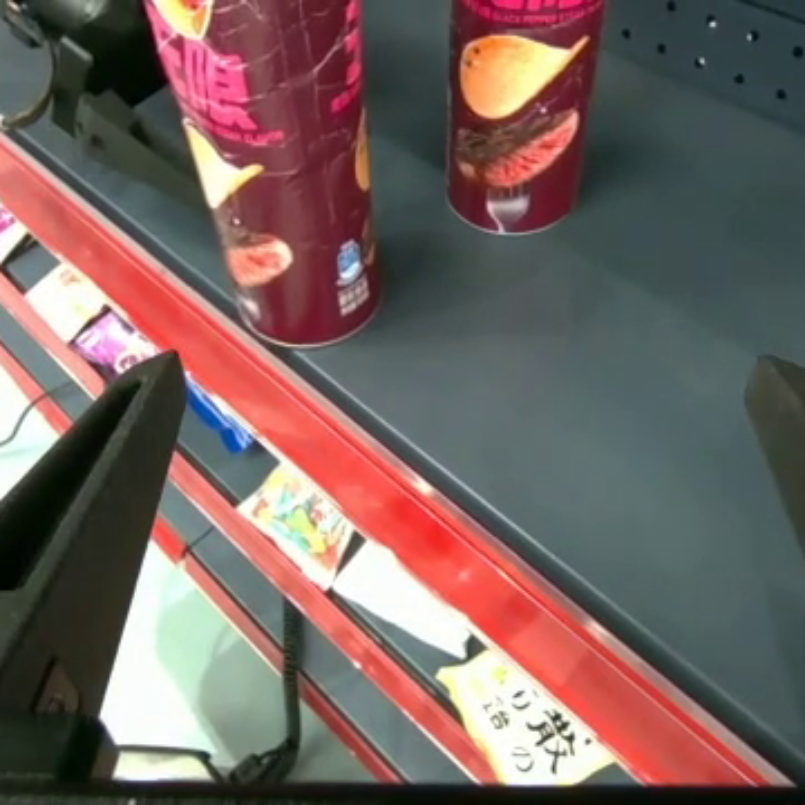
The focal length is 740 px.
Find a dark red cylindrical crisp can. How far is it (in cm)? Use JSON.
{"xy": [262, 59], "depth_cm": 20.6}
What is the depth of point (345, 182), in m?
0.255
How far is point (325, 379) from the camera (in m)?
0.307
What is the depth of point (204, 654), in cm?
115.9
